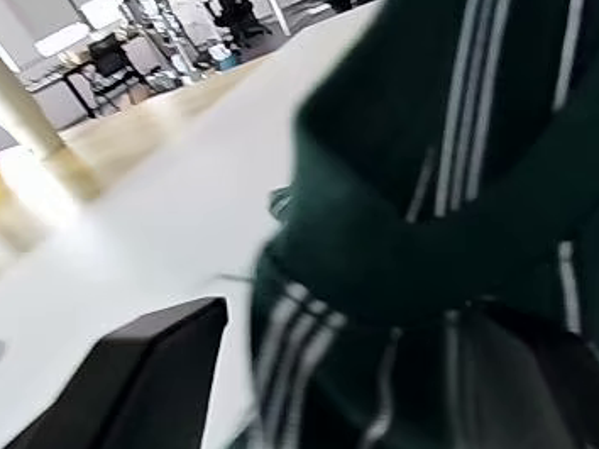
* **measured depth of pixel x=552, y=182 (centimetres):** 9.8
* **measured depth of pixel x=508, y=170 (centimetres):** 9.9
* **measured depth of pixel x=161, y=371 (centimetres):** 7.3
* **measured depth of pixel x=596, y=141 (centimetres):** 9.7
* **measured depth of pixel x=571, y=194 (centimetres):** 9.8
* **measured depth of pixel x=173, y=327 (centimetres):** 8.0
